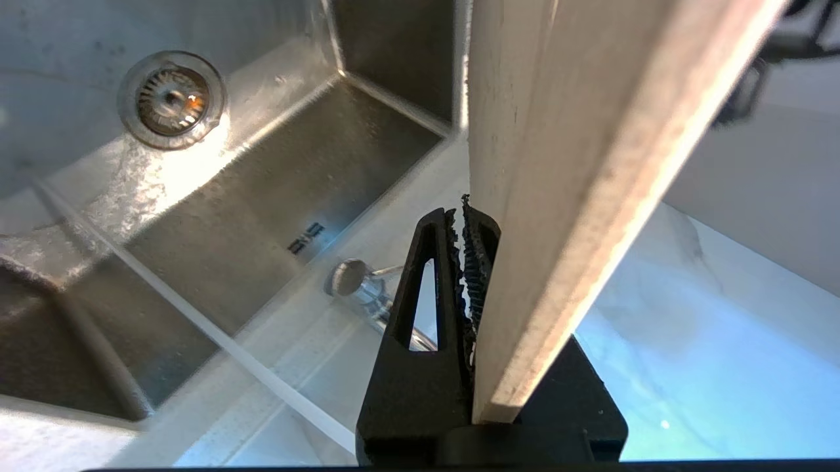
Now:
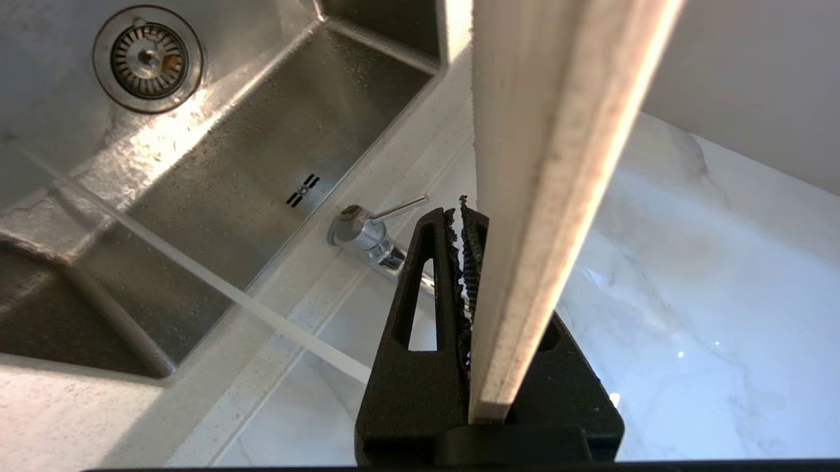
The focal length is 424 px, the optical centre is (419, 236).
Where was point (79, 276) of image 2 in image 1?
[68, 305]
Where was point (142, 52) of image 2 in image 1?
[166, 92]
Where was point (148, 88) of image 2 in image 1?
[167, 125]
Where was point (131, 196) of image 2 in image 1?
[133, 228]
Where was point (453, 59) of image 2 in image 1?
[464, 124]
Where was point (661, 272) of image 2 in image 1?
[653, 351]
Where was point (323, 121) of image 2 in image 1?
[332, 171]
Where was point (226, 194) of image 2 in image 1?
[229, 234]
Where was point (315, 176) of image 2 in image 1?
[319, 224]
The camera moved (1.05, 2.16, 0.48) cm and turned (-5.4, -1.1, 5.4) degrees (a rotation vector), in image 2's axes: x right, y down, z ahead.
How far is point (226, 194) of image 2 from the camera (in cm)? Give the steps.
Match in image 1: (229, 234)
Lens distortion: small
Without the rotation = (229, 234) rotated by (5.4, 1.1, -5.4) degrees = (237, 212)
Disparity in y = 212 - 194 = 18 px
Pixels from centre = 212 - 236 = -24 px
Depth = (focal length * move down - pixels from centre * move ahead) / disparity = (424 * 2.16 - (-24) * 0.48) / 18 = (915.84 - (-11.52)) / 18 = 927.36 / 18 = 51.5 cm
